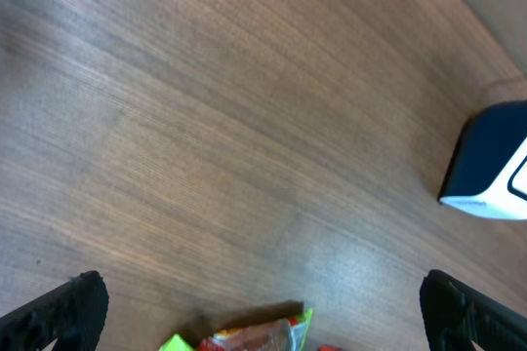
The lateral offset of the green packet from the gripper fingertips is 2.8 cm to the right.
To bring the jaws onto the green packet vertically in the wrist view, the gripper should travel 17.5 cm down.
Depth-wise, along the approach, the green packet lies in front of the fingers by 11.7 cm.
